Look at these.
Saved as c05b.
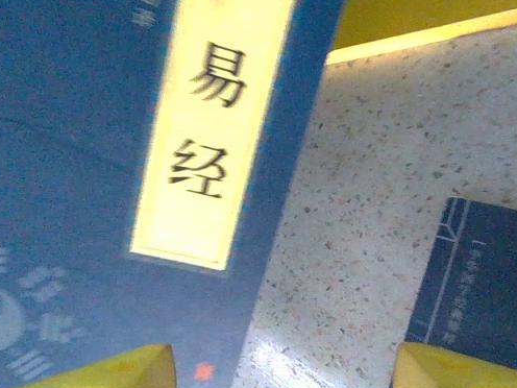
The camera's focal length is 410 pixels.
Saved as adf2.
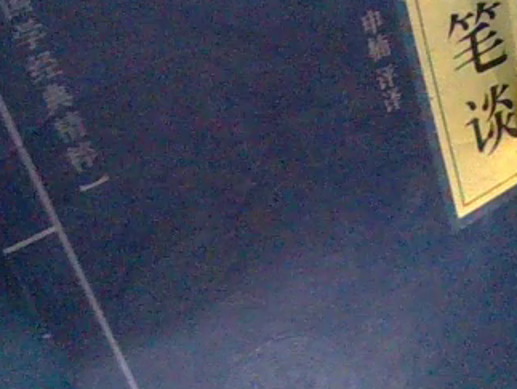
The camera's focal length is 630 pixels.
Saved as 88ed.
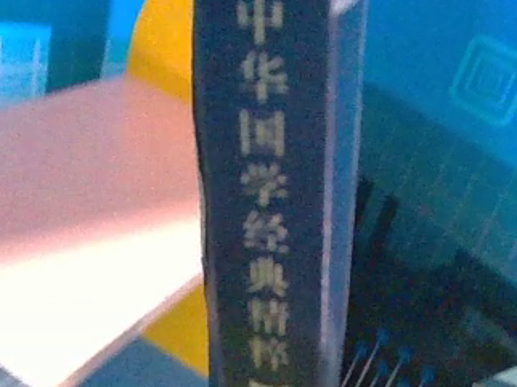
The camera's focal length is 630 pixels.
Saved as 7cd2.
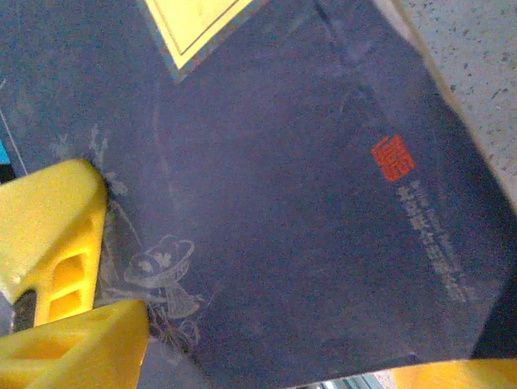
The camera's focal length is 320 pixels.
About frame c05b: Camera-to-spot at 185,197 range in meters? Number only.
0.130
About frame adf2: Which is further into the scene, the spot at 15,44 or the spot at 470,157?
spot at 470,157
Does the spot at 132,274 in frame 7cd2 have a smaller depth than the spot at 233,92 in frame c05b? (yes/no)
Yes
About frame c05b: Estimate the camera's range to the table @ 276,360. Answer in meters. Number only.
0.218
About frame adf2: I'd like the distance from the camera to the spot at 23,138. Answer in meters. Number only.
0.093
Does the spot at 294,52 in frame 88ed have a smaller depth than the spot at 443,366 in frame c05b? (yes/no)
Yes
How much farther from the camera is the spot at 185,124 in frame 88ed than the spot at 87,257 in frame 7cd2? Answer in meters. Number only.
0.401
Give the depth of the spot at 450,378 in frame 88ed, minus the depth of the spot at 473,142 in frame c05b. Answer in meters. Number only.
0.540
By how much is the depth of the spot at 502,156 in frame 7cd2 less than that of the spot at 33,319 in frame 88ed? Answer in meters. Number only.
0.130
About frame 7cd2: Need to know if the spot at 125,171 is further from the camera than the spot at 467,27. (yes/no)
No
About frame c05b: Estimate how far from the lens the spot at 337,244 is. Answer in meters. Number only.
0.211
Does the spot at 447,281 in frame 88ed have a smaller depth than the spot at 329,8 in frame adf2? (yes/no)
No
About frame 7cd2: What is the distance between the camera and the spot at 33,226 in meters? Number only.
0.085
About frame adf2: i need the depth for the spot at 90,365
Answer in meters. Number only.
0.109
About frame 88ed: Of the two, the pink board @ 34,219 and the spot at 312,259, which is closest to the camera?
spot at 312,259
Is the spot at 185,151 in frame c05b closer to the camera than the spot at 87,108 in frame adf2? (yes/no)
No
